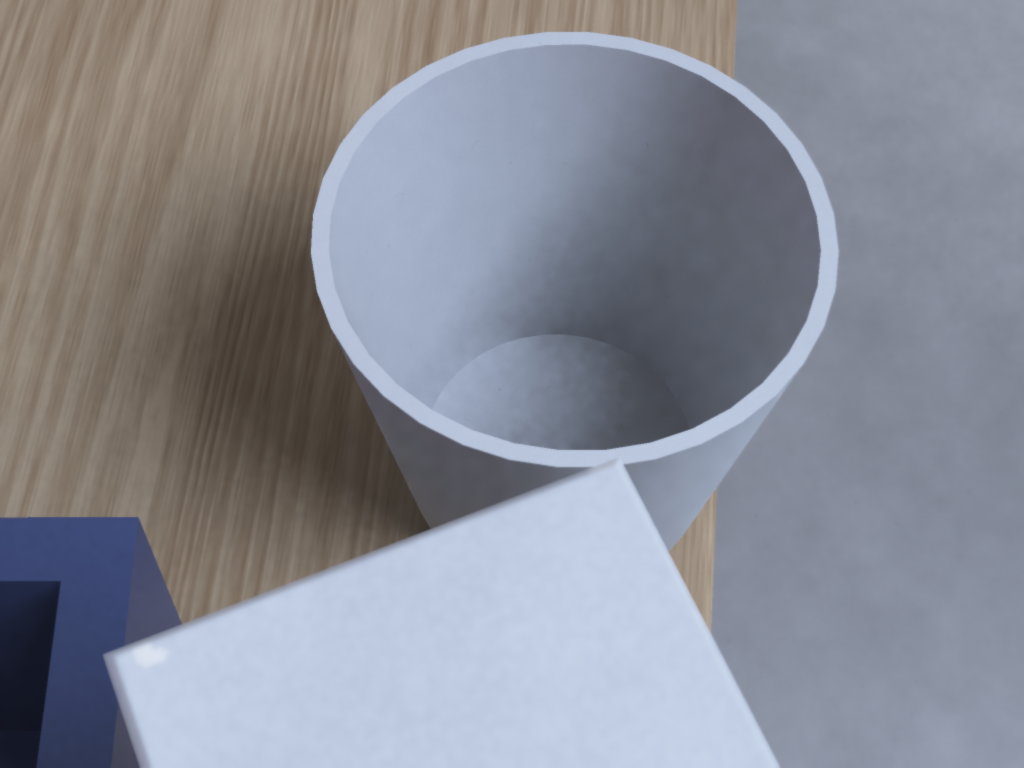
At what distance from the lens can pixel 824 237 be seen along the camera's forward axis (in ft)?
0.956

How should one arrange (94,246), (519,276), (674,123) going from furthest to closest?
1. (94,246)
2. (519,276)
3. (674,123)

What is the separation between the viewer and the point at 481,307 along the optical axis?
1.180ft

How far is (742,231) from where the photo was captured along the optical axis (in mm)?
322

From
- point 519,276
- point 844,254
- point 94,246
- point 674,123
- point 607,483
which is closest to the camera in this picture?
point 607,483

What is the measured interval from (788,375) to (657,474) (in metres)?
0.026

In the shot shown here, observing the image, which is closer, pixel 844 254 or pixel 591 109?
pixel 591 109

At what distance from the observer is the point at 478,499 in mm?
297

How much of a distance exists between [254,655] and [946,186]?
1300 mm

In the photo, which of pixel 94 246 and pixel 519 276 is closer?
pixel 519 276

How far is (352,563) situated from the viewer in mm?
136

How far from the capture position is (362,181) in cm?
30.5

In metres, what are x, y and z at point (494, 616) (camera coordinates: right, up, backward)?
(-0.001, -0.018, -0.134)

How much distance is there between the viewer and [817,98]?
1.410m

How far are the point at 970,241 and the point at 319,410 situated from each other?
1.058m

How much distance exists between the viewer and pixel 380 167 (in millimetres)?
309

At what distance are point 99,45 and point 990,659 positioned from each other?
0.905 m

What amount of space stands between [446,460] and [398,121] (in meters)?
0.064

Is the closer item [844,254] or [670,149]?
[670,149]

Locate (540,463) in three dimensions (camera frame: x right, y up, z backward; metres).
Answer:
(0.004, -0.012, -0.269)

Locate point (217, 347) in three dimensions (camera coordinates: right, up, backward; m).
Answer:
(-0.064, 0.008, -0.375)

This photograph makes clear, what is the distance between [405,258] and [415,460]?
0.159ft

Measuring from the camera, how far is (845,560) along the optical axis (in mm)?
1205
